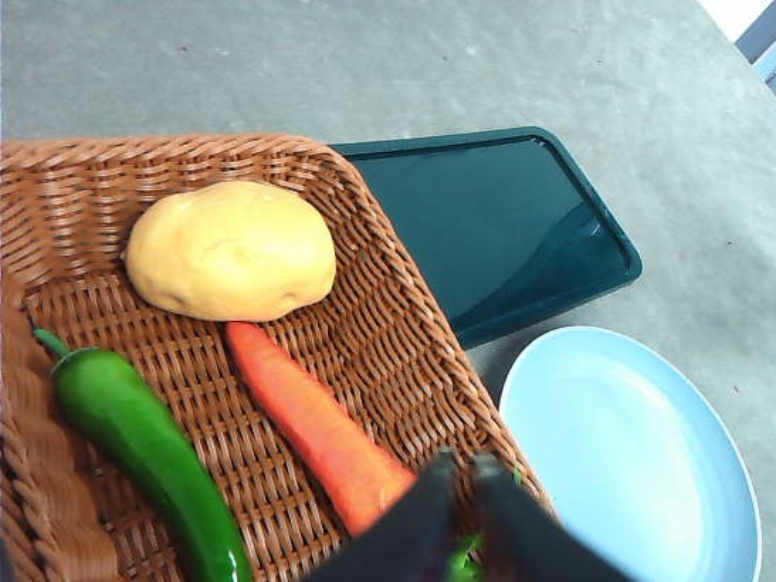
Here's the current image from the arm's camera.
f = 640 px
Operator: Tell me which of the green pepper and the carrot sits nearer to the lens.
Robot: It looks like the green pepper is nearer.
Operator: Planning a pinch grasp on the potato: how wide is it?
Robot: Maybe 6.3 cm.
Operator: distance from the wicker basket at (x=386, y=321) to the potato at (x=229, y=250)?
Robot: 8.9 cm or so.
